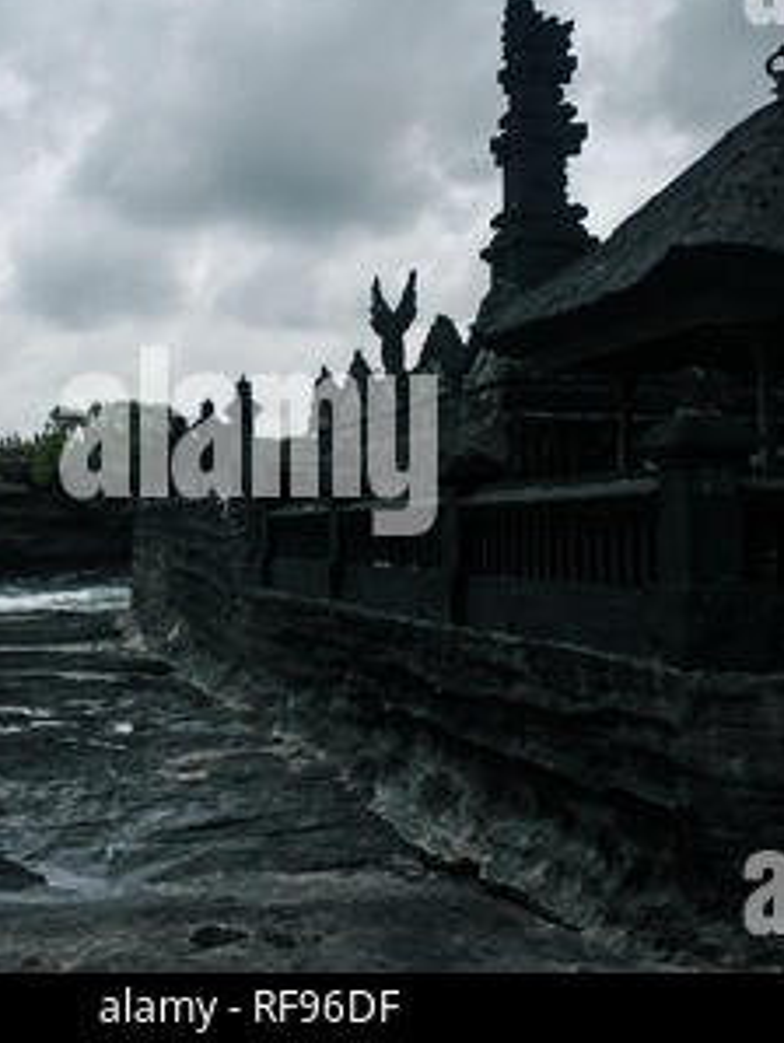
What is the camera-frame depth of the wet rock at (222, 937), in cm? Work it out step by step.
Edge pixels: (188, 940), (248, 933)
Actual size across the view ~ 34.7 cm
Size in pixels = sqrt((248 - 188)**2 + (940 - 933)**2) = 60 px
Focal length ~ 1120 px
Distance = focal length * actual size / size in pixels = 1120 * 34.7 / 60 = 647.7 cm
